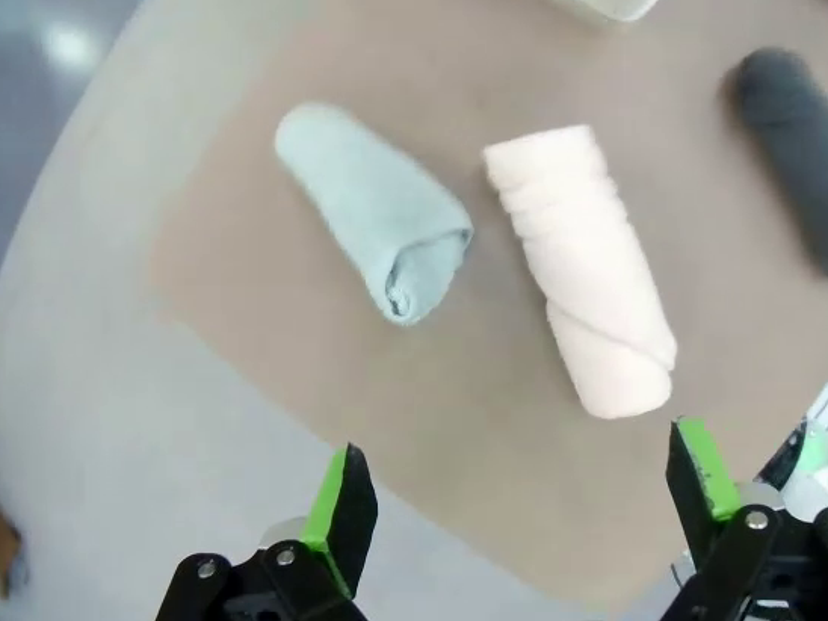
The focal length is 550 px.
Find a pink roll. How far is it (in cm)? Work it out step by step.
Location: (558, 191)
Opposite edges: (533, 135), (646, 411)
Span in the image = √((646 - 533)² + (411 - 135)²) = 298 px
Real span ≈ 21.3 cm
Distance = focal length · real span / span in the image = 550 · 21.3 / 298 = 39.3 cm
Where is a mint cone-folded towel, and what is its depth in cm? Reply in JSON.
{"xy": [399, 225], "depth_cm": 28.3}
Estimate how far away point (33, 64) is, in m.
1.395
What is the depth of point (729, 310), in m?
0.433
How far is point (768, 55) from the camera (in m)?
0.361
